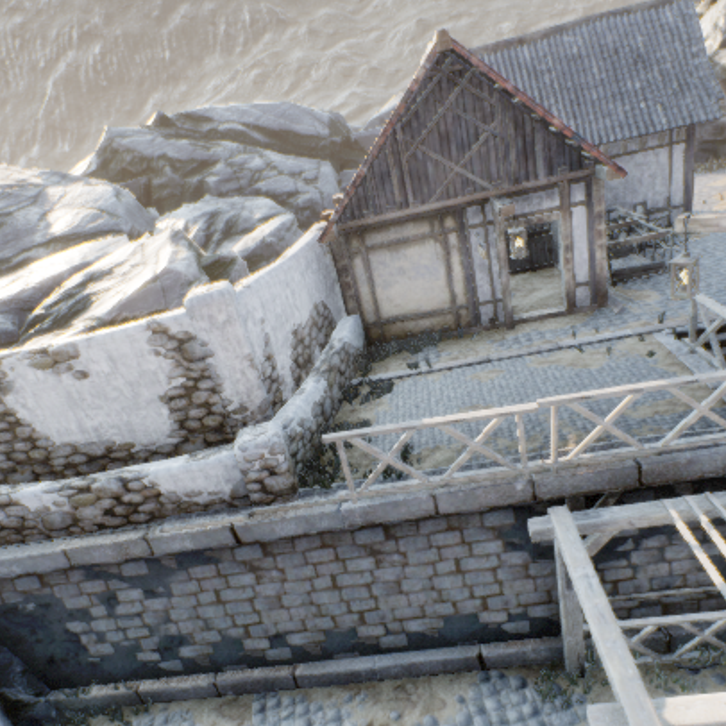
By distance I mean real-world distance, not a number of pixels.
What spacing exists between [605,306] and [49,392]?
1155 cm

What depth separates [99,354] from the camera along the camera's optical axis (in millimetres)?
9070

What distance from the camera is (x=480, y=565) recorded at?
8713mm

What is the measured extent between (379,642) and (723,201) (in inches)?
726

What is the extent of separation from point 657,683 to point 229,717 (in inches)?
267

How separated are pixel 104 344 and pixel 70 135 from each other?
288ft

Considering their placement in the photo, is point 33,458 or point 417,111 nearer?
point 33,458

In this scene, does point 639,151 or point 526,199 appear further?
point 639,151

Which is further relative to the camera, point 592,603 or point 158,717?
point 158,717

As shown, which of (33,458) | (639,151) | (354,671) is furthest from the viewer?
(639,151)

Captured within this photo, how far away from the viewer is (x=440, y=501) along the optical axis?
826 centimetres

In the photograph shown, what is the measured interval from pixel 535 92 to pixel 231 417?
13.4 metres

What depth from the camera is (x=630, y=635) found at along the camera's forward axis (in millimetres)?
8605

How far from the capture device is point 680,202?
57.1ft

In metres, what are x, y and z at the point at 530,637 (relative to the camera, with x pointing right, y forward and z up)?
(2.70, 8.93, -4.45)

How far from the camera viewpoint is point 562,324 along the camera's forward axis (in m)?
13.0

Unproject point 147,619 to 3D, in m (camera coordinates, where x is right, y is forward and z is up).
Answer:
(-3.70, 9.50, -4.43)

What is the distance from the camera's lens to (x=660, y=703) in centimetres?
506

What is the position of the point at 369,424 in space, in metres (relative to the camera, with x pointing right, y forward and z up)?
(0.12, 10.30, -1.15)

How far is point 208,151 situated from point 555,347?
2252 cm

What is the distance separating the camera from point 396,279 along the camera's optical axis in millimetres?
13297

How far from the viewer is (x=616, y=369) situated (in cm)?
1051

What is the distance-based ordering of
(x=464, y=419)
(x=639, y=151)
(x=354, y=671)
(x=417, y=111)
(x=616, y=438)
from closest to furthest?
(x=464, y=419) → (x=616, y=438) → (x=354, y=671) → (x=417, y=111) → (x=639, y=151)
